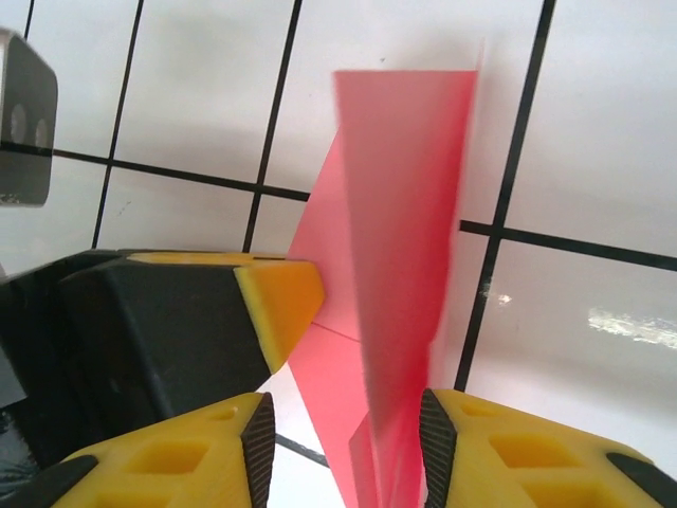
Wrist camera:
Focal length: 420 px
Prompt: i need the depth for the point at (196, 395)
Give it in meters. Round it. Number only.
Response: 0.12

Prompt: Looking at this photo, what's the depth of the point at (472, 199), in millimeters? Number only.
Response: 145

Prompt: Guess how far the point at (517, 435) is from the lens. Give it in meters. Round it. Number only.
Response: 0.07

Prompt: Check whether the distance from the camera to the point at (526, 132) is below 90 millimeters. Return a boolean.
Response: false

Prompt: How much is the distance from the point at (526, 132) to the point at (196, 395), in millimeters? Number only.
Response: 133

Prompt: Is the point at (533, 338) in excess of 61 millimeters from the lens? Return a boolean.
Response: true

